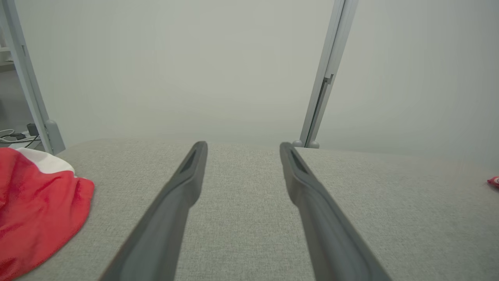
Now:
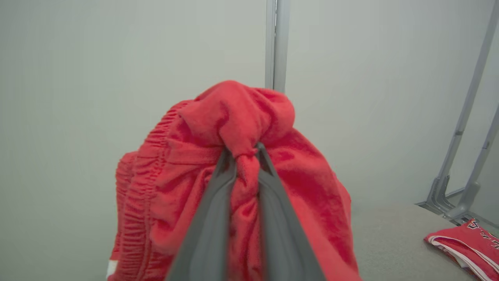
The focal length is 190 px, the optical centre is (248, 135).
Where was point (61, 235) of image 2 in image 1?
[114, 109]
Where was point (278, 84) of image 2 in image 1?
out of view
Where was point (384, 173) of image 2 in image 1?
[435, 132]
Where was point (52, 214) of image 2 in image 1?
[110, 86]
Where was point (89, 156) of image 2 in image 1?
[149, 34]
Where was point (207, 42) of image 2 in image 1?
out of view
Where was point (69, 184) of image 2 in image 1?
[128, 59]
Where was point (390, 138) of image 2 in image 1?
[453, 91]
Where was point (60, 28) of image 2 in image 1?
out of view
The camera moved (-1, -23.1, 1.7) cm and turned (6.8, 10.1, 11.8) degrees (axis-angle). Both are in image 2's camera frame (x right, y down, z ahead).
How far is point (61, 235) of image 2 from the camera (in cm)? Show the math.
Match in image 1: (114, 109)
Lens distortion: too large to triangulate
Depth by eye ≈ 58.5 cm
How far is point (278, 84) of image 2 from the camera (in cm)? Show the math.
Match in image 1: out of view, so can't triangulate
Depth by eye ≈ 59.7 cm
